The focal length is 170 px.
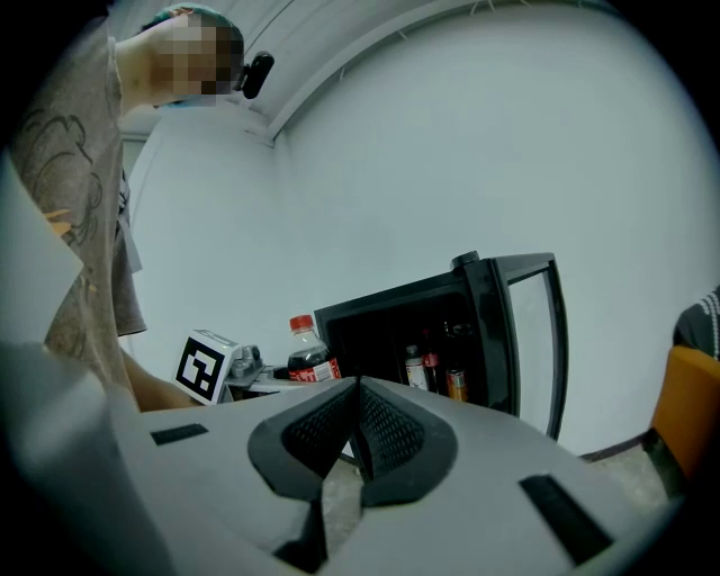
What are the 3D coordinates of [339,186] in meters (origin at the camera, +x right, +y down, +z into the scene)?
(-0.119, -0.587, 0.880)

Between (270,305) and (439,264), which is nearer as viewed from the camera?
(439,264)

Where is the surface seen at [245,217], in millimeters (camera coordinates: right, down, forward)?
(-735, -459, 928)

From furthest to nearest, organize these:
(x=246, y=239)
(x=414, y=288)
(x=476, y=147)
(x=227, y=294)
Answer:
(x=246, y=239)
(x=227, y=294)
(x=476, y=147)
(x=414, y=288)

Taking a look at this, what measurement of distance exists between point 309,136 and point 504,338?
158.4cm

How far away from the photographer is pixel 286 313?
1013 mm

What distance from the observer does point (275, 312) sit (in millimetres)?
961

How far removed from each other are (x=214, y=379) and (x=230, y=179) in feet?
4.389

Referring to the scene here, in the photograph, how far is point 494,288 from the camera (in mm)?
176

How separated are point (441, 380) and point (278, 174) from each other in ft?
5.490

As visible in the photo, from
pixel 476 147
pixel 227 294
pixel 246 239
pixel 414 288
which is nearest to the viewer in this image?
pixel 414 288

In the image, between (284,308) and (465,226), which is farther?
(284,308)

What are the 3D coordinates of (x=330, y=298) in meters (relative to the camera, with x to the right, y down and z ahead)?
(-0.169, 0.055, 0.946)

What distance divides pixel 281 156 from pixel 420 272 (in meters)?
1.450

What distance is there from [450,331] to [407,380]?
412 millimetres

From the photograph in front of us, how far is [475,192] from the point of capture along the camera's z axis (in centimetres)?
53.9

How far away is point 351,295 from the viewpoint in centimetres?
87.4

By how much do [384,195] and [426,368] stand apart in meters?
0.760

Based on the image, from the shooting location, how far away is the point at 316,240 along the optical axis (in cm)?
97.7

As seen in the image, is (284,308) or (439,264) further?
(284,308)

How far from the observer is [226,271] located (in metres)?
0.791

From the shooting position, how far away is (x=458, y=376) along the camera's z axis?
1.364 ft

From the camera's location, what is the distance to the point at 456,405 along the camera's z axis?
64mm
